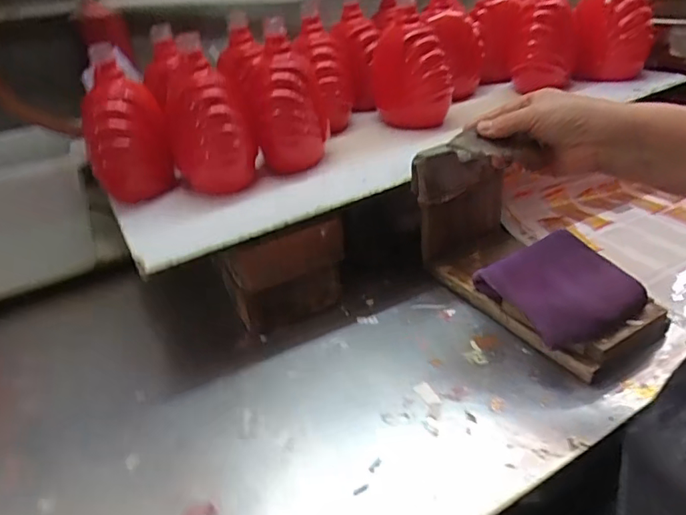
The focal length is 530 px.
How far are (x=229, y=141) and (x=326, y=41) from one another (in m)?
0.312

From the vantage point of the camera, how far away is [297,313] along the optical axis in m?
0.602

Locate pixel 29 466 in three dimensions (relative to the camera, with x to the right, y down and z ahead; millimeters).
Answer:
(-273, 182, 461)

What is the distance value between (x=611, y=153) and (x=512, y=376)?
0.711 ft

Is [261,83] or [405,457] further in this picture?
[261,83]

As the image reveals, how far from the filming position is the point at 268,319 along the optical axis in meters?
0.584

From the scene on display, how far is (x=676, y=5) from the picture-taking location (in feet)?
3.084

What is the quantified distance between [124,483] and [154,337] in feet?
0.616

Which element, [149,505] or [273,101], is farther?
[273,101]

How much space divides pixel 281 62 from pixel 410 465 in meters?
0.467

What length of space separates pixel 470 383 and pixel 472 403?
1.07 inches

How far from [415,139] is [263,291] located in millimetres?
337

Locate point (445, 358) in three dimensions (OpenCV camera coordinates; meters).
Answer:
(0.103, 0.102, 0.532)

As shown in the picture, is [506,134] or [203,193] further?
[203,193]

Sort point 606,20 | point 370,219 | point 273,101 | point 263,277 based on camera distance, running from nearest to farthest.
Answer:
point 263,277, point 273,101, point 370,219, point 606,20

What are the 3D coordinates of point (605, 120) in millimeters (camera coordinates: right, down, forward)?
(220, -115, 444)

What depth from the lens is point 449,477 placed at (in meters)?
0.413

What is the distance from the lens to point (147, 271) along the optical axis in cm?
49.2

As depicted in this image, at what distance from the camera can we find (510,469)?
1.359 ft

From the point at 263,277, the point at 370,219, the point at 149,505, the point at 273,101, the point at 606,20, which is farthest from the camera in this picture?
the point at 606,20

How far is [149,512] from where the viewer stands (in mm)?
415

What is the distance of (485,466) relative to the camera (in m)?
0.419

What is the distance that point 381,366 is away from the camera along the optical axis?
529 mm
